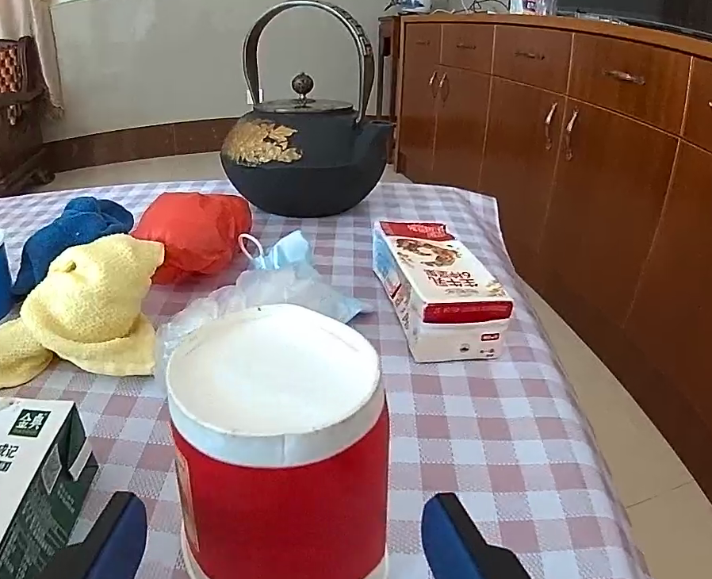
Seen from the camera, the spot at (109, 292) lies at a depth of 21.7cm.
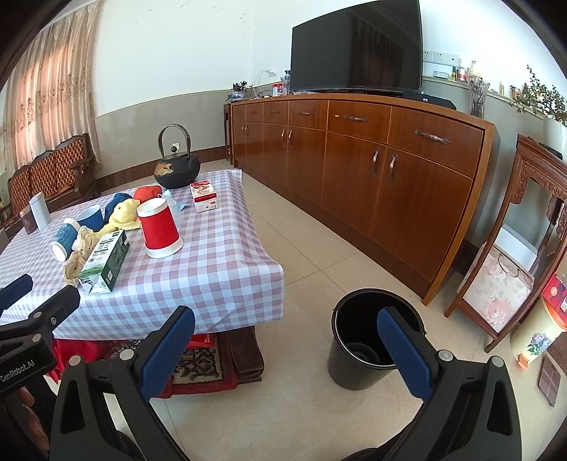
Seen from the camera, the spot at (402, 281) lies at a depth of 89.0cm.
